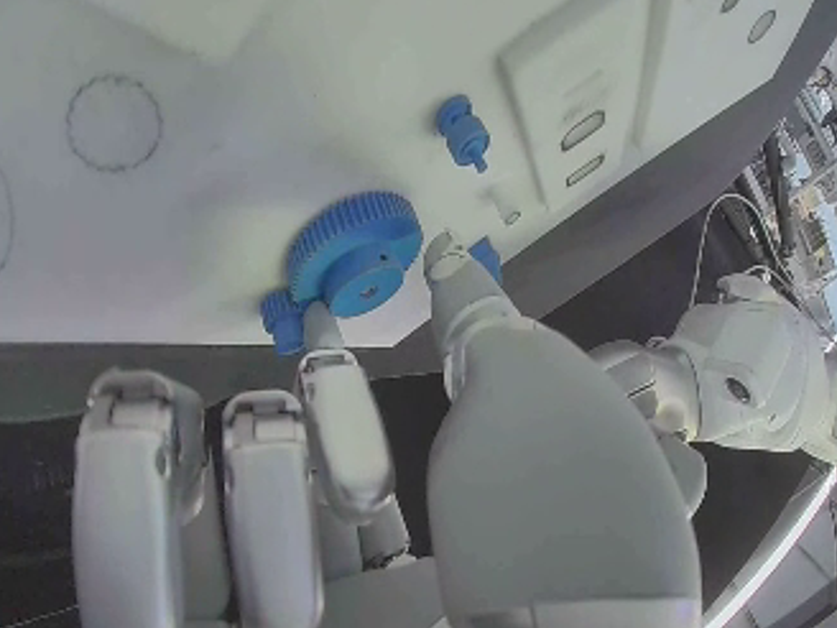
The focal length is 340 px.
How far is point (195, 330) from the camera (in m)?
0.148
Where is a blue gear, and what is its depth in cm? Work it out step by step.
Position in the image: (355, 254)
Edge pixels: (304, 305), (407, 202)
Span in the image = √((407 − 304)² + (305 − 202)²) = 146 px
Physical span ≈ 5.8 cm
Depth = focal length × physical span / span in the image = 340 × 5.8 / 146 = 13.5 cm
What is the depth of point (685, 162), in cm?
24.1
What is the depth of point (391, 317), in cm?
26.8
